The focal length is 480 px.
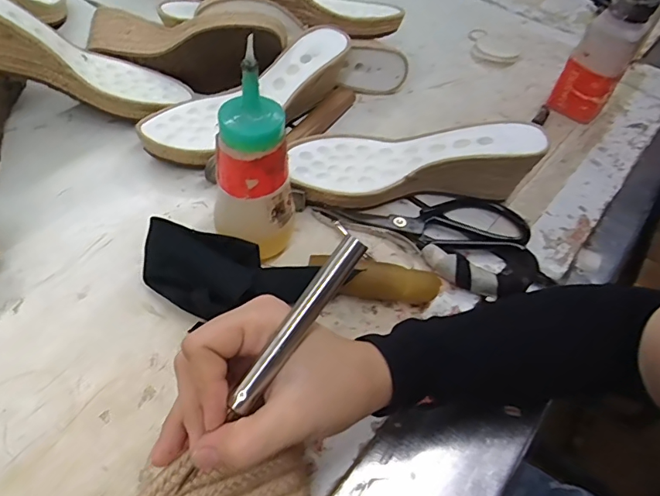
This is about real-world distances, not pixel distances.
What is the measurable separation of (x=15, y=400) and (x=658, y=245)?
2.816 feet

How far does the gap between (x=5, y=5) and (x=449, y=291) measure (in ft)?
1.537

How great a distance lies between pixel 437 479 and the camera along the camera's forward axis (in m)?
0.321

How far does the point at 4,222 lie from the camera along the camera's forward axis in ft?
1.305

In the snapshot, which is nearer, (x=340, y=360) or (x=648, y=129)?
(x=340, y=360)

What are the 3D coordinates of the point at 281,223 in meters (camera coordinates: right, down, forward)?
(-0.038, -0.019, 0.371)

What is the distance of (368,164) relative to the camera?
45.7cm

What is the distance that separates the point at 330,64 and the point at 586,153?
296mm

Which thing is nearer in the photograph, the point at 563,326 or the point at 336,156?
the point at 563,326

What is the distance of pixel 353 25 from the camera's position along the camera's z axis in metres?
0.541

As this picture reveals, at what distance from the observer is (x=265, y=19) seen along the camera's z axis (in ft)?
1.587

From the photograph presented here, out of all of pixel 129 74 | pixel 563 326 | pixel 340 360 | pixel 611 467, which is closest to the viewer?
pixel 340 360

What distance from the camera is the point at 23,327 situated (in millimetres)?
339

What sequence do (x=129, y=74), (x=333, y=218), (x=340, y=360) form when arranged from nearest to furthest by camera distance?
1. (x=340, y=360)
2. (x=333, y=218)
3. (x=129, y=74)

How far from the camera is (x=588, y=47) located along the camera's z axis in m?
0.499

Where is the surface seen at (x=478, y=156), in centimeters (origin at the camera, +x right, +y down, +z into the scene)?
(12.9, -7.9, 41.7)

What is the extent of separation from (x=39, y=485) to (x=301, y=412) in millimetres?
179

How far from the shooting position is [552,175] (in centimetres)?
50.6

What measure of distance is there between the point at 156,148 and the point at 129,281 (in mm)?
135

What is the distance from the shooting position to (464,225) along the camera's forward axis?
43.7cm

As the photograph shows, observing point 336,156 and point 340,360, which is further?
point 336,156

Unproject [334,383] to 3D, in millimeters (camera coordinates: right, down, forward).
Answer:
(2, 67, 235)

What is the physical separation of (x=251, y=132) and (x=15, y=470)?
0.826ft
